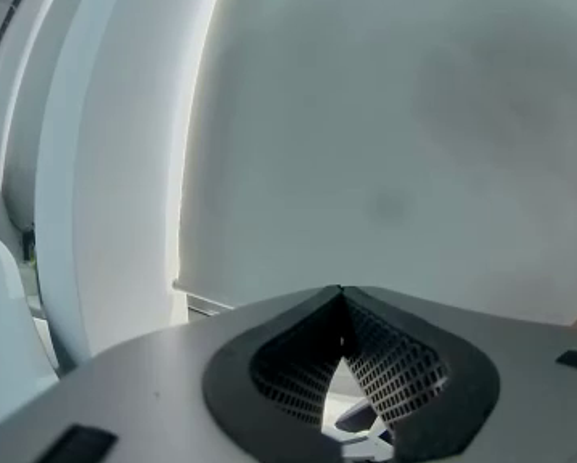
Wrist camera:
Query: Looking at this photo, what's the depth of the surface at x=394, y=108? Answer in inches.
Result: approx. 11.2 in
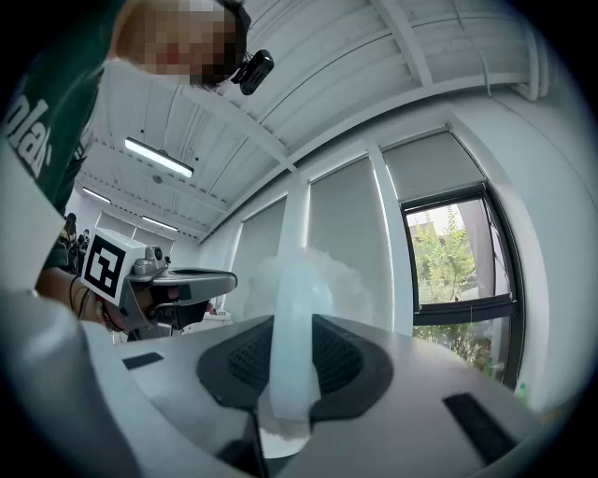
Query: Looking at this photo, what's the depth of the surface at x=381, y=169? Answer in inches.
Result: approx. 35.1 in
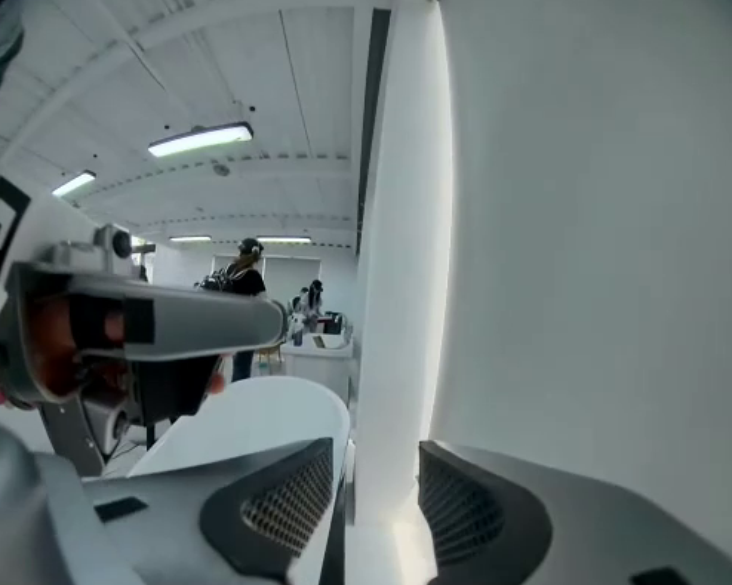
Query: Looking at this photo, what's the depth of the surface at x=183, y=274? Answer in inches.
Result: approx. 217.6 in
